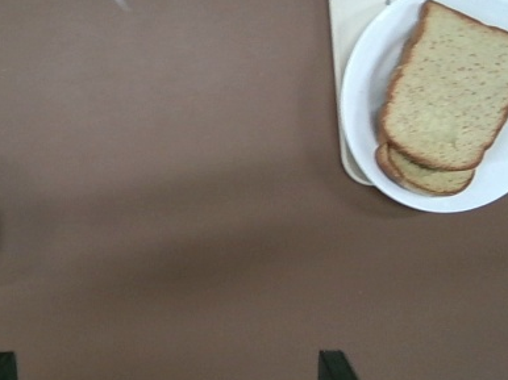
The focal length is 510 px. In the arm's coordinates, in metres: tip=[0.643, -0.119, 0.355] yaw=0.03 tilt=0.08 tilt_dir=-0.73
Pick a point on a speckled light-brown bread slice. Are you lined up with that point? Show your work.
Speckled light-brown bread slice: at (462, 71)
Where the gripper would land: (170, 180)
Offset right in the image ~ 0.272 m
Offset up in the image ~ 0.101 m
Image right, in the arm's axes = (cos(yaw), sin(yaw)) = (cos(0.03), sin(0.03)) = (1.000, 0.030)
Image up, in the arm's axes = (-sin(yaw), cos(yaw)) = (-0.030, 1.000)
Move = offset right * image right + offset up * image up = 0.272 * (1.000, 0.030) + 0.101 * (-0.030, 1.000) = (0.269, 0.109) m
New position = tip + move = (0.643, -0.119) + (0.269, 0.109) = (0.912, -0.010) m
Length of the move = sqrt(0.269**2 + 0.109**2) = 0.290 m
Lined up (within 0.02 m)? 0.290 >= 0.02, so no
